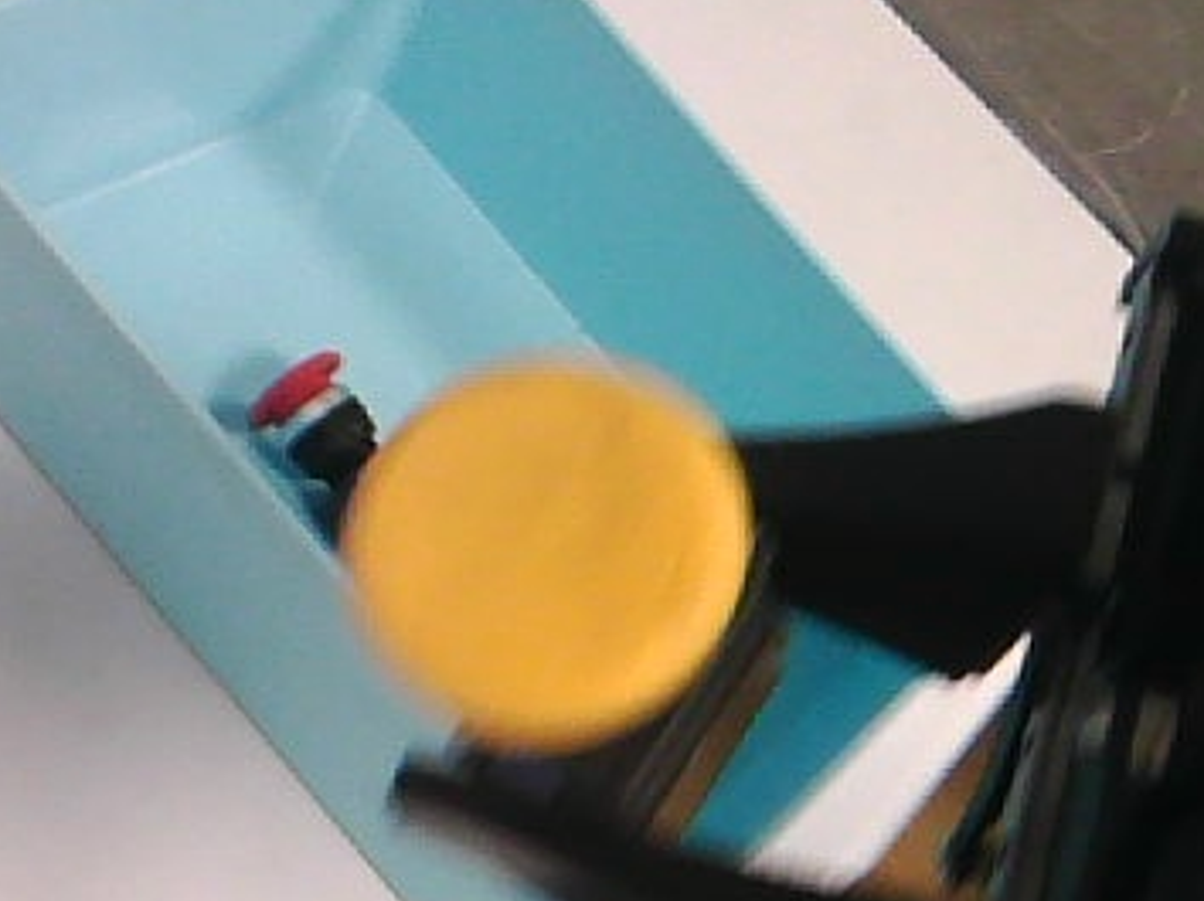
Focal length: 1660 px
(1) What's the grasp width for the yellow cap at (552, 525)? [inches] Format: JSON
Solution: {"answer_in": 1.6}
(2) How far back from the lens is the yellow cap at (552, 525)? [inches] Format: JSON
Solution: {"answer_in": 6.6}
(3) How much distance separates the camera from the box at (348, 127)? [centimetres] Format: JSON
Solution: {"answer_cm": 66.5}
